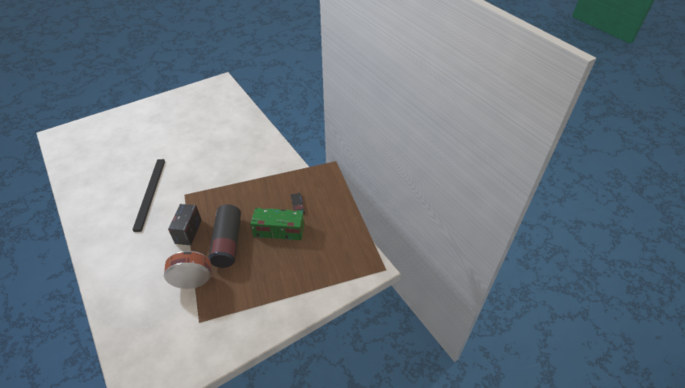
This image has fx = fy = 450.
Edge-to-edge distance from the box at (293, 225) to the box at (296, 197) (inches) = 0.9
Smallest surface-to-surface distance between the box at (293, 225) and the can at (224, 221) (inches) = 1.1
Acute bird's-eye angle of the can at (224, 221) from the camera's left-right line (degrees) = 87
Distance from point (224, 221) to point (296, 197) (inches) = 7.2
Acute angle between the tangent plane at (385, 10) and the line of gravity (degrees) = 0
